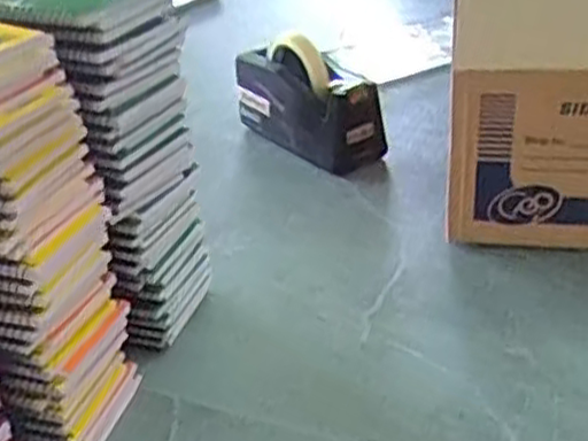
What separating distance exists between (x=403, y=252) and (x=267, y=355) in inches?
7.13

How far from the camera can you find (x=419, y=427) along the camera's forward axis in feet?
1.865

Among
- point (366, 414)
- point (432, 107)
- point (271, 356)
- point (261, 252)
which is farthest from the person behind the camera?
point (432, 107)

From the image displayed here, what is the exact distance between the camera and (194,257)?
706 mm

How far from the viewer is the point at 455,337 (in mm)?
652

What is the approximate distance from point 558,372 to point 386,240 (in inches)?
9.14

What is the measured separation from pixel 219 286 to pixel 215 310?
3.8 centimetres

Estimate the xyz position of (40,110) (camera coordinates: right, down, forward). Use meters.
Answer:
(-0.153, -0.066, 0.503)

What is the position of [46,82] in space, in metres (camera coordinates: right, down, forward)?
(-0.153, -0.085, 0.513)

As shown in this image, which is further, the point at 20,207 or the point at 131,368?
the point at 131,368

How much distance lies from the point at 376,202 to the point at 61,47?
0.422 metres

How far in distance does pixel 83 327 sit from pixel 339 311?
21.7cm

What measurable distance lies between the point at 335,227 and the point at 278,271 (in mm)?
78

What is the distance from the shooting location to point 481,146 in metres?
0.752

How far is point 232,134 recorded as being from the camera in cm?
107.6

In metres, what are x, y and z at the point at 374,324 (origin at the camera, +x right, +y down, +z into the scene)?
(0.067, 0.086, 0.682)

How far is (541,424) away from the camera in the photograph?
0.564 m

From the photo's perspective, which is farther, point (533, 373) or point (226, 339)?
point (226, 339)

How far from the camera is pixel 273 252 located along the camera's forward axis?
30.91 inches

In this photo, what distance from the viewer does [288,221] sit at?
0.813 metres

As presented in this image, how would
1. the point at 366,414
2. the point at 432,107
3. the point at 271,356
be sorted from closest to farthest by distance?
the point at 366,414, the point at 271,356, the point at 432,107

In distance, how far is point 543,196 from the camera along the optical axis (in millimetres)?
735

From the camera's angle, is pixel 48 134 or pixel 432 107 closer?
pixel 48 134
